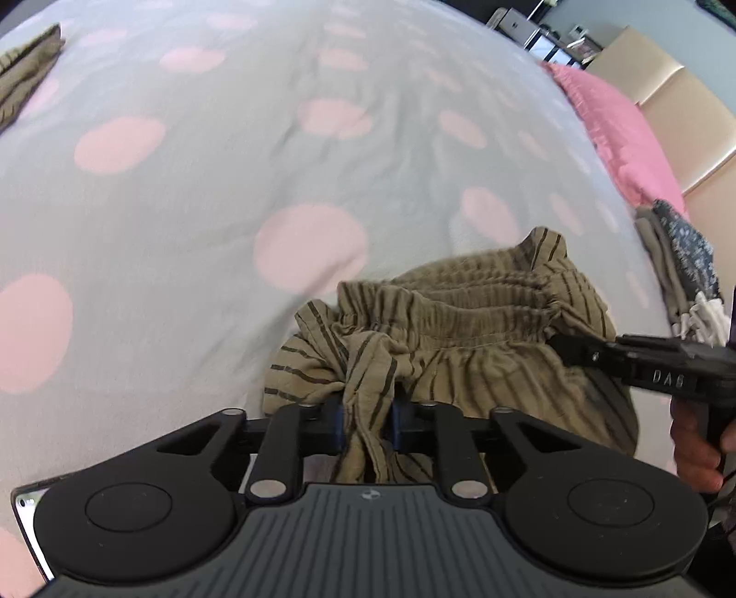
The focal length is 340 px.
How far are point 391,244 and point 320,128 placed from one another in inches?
5.13

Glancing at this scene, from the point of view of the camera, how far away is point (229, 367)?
167mm

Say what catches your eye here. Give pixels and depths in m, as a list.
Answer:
- striped shorts (465, 331): 0.198 m
- dotted bed (183, 239): 0.183 m

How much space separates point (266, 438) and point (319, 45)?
47.1cm

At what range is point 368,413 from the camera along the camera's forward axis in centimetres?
12.9

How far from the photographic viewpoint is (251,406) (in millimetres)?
163

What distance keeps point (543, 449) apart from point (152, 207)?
0.778 ft

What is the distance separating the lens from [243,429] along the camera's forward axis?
8.9 centimetres

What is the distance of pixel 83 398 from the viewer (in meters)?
0.126

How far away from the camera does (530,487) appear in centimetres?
5.8

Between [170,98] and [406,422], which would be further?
[170,98]

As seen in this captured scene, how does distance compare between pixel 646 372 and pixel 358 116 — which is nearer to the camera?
pixel 646 372

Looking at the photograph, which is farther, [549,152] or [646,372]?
[549,152]

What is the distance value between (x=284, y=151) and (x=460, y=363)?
201mm

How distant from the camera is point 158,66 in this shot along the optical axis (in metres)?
0.236

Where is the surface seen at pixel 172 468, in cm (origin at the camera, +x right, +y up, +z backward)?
(-4.5, -3.6, -6.2)

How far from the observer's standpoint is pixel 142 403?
5.51 inches

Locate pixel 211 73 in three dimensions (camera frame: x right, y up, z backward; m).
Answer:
(-0.159, 0.233, -0.256)
